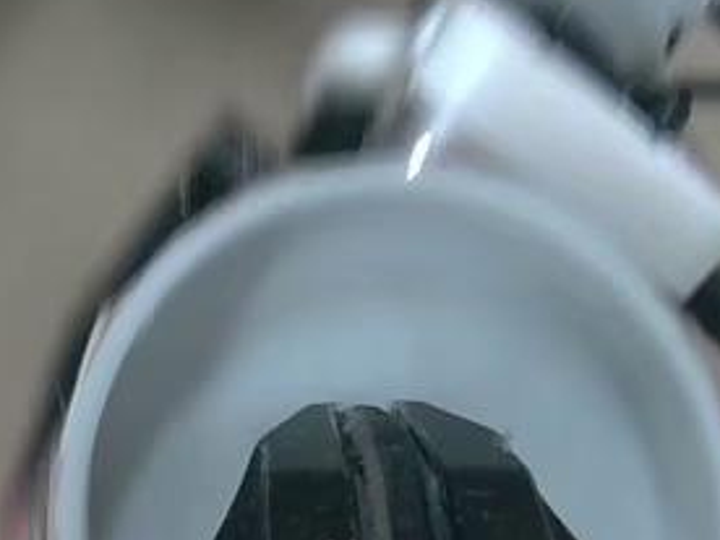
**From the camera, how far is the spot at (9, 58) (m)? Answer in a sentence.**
The depth is 0.237m.

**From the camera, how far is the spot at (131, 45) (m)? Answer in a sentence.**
The depth is 0.248m.

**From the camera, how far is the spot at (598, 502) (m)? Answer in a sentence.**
The depth is 0.115m.

